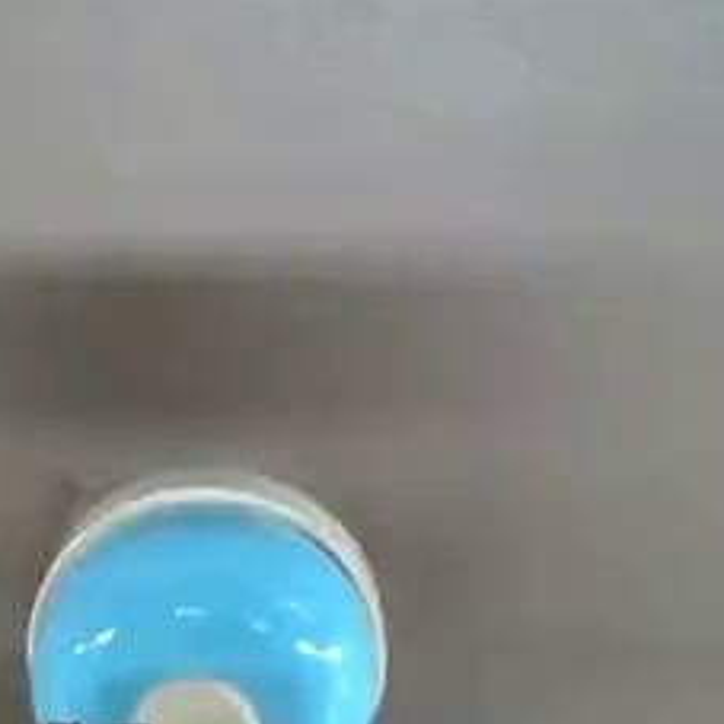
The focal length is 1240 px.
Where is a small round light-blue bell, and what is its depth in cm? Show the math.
Position in the image: (205, 617)
Opposite edges: (48, 574), (385, 673)
Apparent size = sqrt((385 - 48)^2 + (673 - 574)^2) = 351 px
Actual size ≈ 6.0 cm
Distance = focal length * actual size / apparent size = 1240 * 6.0 / 351 = 21.2 cm
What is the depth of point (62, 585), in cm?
20.6
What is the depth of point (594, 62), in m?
0.203
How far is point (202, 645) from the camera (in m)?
0.194
